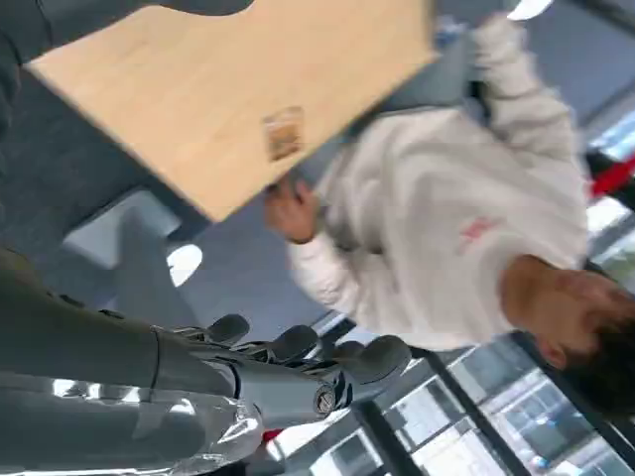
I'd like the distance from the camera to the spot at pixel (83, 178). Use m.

1.22 metres

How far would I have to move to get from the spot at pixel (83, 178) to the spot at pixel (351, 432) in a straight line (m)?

3.00 metres

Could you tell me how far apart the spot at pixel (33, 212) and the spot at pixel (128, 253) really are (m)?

0.29 metres

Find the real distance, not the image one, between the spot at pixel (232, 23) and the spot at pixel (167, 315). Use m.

1.02 metres

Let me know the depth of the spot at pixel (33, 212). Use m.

1.21 metres

